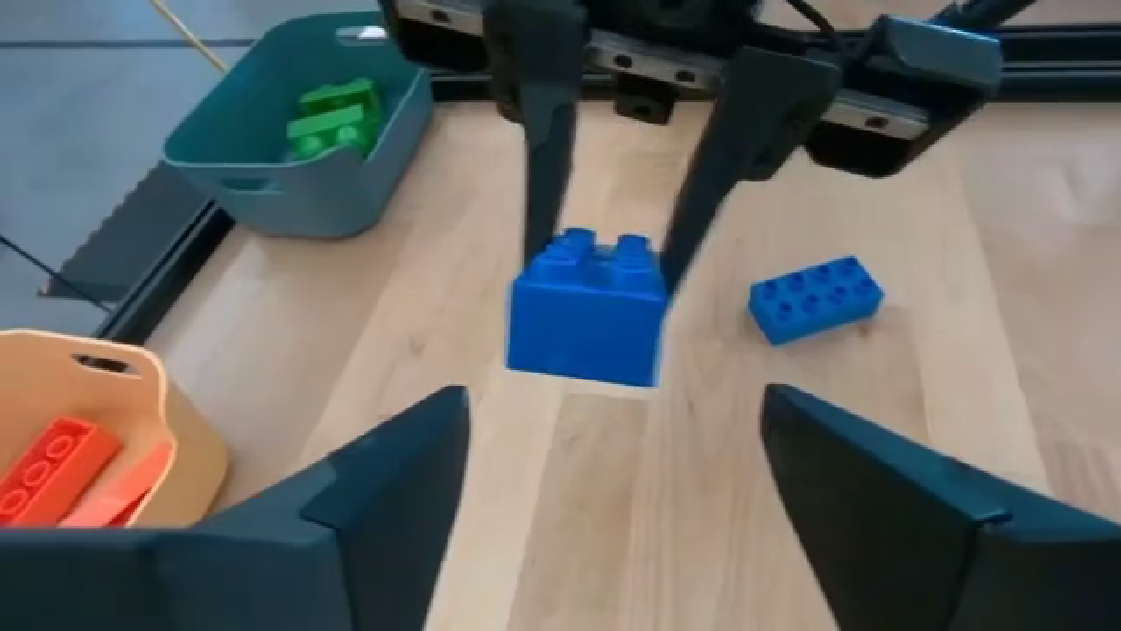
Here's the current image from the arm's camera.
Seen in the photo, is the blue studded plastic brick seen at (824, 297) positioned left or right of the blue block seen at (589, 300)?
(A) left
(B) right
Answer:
B
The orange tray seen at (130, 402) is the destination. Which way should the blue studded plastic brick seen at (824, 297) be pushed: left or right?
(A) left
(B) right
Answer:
A
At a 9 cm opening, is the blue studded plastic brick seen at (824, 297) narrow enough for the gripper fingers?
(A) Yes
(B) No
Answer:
A
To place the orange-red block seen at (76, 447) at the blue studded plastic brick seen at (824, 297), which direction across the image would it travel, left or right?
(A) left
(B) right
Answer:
B
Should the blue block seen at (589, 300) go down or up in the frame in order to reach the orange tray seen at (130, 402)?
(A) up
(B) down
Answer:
B
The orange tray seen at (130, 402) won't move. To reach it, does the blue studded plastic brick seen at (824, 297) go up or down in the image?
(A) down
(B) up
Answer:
A
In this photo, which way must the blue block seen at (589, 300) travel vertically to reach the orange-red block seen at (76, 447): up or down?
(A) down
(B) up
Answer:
A
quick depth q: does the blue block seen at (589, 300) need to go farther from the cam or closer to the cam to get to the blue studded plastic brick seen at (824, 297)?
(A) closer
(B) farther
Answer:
B
